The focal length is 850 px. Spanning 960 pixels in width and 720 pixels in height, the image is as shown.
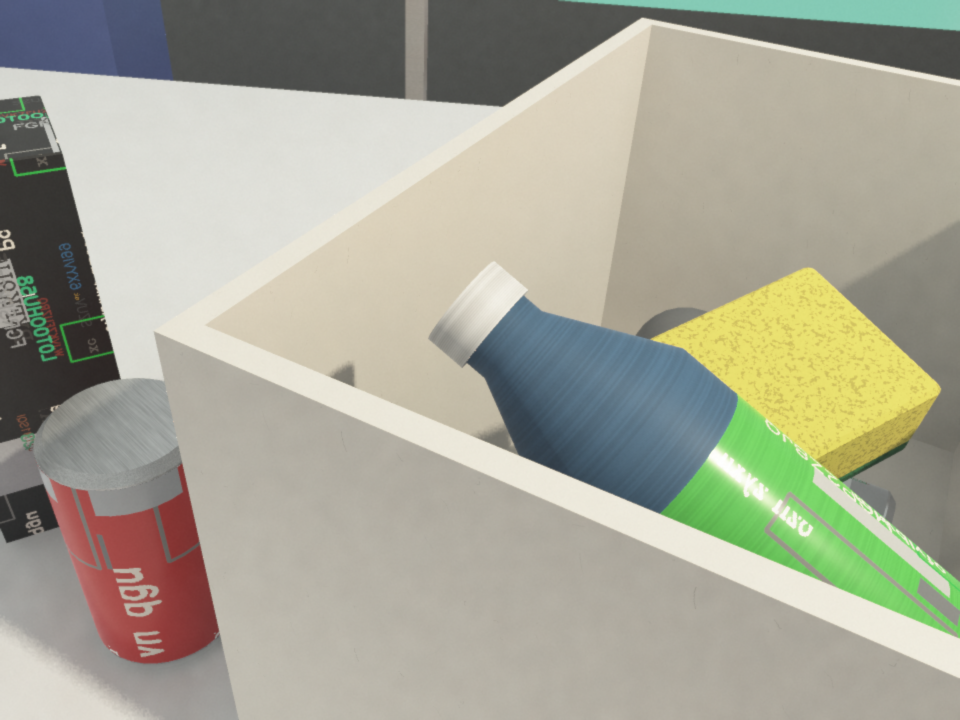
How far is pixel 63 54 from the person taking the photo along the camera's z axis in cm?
222.7

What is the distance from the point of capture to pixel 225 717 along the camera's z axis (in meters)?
0.37

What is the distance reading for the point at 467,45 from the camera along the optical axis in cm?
378.0

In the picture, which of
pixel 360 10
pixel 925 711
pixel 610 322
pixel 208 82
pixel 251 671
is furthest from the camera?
pixel 360 10

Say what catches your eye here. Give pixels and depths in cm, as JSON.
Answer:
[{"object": "can", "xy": [129, 519], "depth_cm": 33.1}]

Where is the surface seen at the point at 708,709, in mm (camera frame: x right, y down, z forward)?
(53, 81, 197)

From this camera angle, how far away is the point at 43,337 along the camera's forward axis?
0.39m

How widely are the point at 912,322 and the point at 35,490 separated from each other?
49.7 cm

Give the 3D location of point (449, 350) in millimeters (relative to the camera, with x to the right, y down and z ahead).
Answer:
(-9, -3, 243)

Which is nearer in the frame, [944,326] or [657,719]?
[657,719]

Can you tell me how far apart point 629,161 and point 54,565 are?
403 millimetres

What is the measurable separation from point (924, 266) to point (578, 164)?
209 mm

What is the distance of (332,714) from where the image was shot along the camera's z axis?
0.30 m

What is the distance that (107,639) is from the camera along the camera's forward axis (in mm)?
385

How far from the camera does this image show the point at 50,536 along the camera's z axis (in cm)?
44.9

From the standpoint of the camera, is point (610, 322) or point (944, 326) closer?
point (944, 326)

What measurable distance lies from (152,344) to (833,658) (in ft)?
1.69

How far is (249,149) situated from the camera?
0.85m
